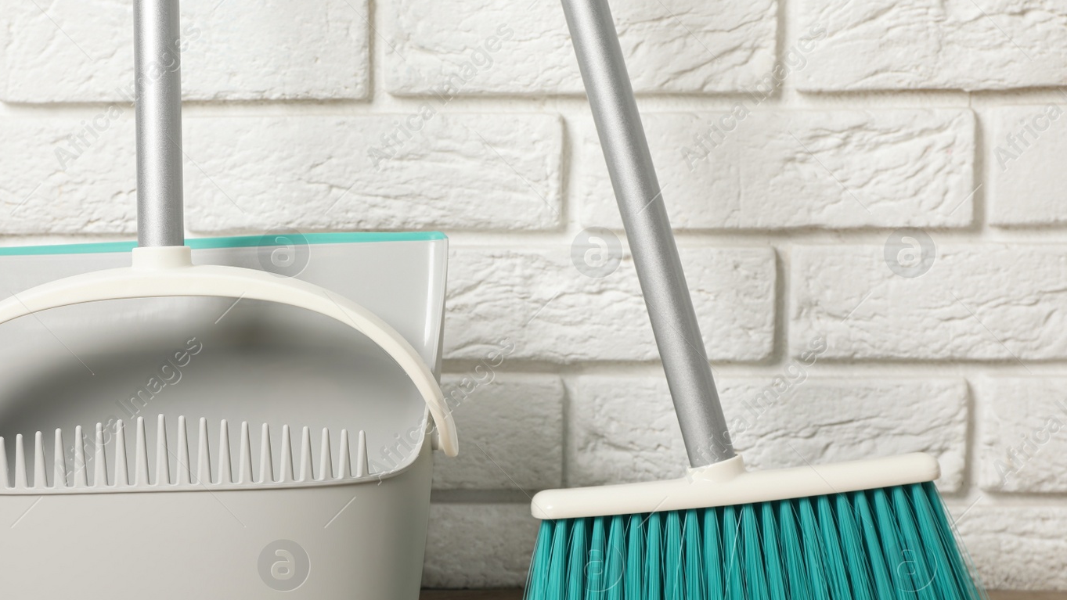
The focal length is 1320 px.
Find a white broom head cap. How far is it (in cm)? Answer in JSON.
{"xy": [735, 486], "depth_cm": 70.9}
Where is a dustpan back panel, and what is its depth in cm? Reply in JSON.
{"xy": [171, 350], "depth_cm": 71.9}
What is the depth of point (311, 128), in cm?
84.4
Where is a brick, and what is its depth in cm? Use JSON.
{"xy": [801, 167], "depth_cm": 84.5}
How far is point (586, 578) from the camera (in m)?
0.713
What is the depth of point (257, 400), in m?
0.723
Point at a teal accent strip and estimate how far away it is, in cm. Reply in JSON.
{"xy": [190, 242], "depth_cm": 74.0}
